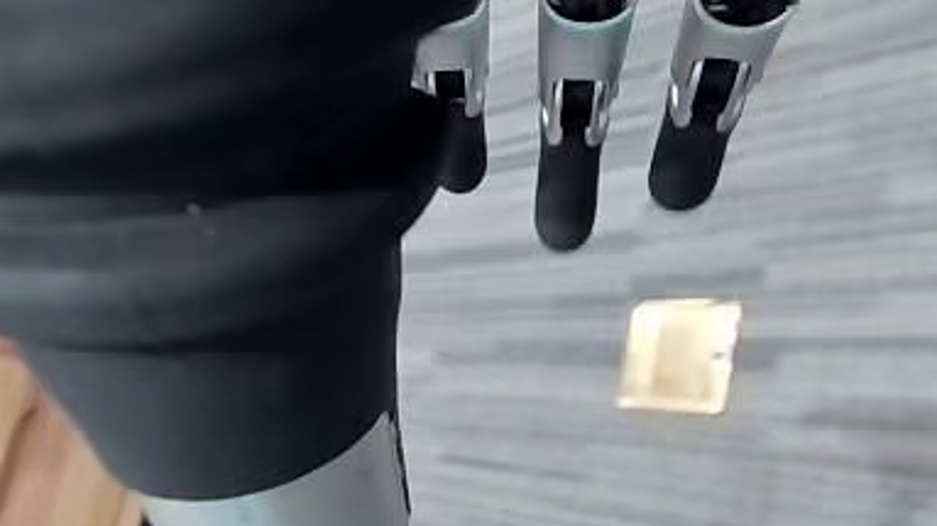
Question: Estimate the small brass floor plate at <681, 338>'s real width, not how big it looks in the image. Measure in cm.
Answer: 10.4cm.

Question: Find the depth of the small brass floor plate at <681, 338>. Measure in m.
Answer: 0.710m.

